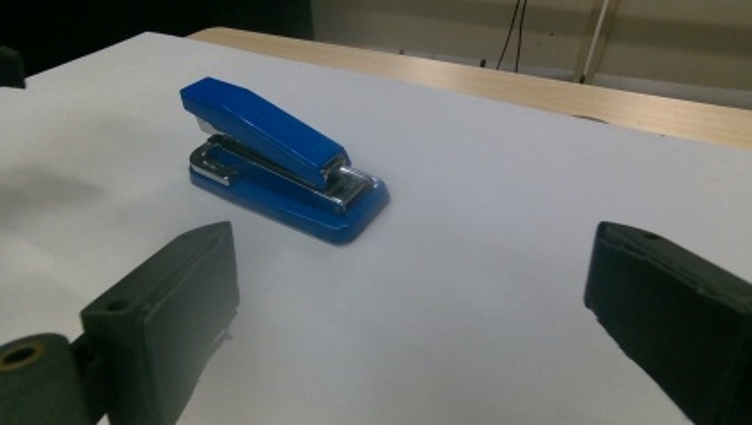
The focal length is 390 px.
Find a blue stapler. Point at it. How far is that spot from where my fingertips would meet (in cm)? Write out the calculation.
Where the fingertips would meet: at (405, 234), depth: about 11.2 cm
Blue stapler: at (266, 163), depth: about 22.3 cm
Ahead = object depth - fingertip depth = 22.3 - 11.2 = 11.1 cm
Right of the fingertips: about -7.2 cm
Down from the fingertips: about -3.4 cm
Straight-line distance = sqrt(ahead^2 + right^2 + down^2) = sqrt(11.1^2 + (-7.2)^2 + (-3.4)^2) = 13.7 cm
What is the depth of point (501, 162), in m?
0.244
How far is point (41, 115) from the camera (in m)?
0.350
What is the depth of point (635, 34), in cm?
113.9
